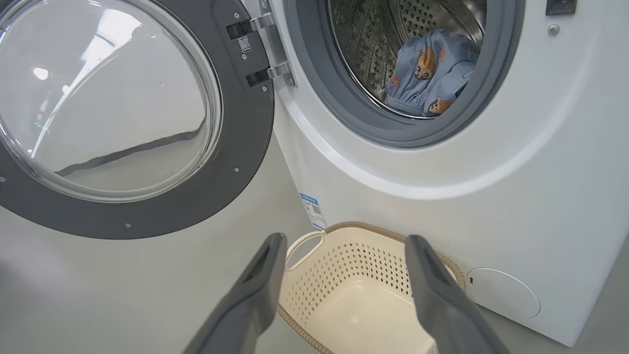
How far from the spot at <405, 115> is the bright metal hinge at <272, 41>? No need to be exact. Roughly 241 millimeters.
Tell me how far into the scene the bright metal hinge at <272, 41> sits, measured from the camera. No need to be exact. It's about 489 millimeters away.
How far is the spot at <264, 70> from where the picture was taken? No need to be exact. Somewhere near 502 millimeters.
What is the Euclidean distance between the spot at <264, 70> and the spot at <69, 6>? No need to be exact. The distance is about 250 millimeters.
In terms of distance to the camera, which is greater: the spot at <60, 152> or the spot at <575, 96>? The spot at <60, 152>, I'd say.
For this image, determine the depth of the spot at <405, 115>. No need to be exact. Its depth is about 468 millimeters.
